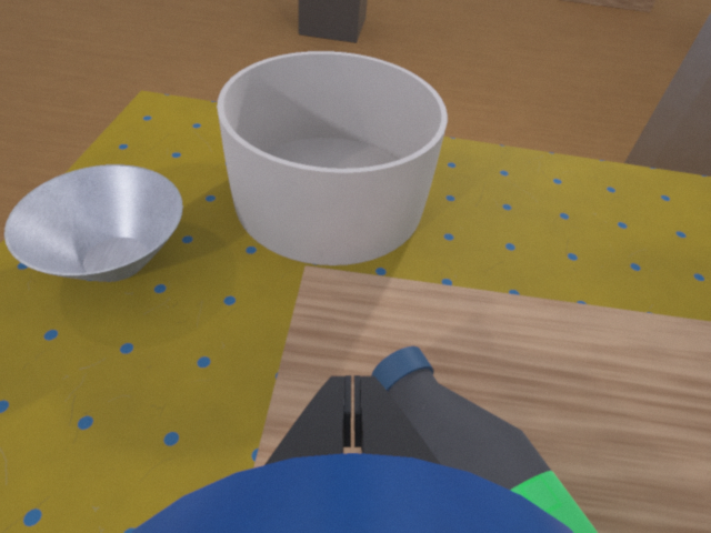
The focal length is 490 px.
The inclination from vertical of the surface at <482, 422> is 59°.
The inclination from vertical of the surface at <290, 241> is 3°.
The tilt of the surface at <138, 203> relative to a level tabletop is 53°.
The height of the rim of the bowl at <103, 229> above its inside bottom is 3.9 cm.
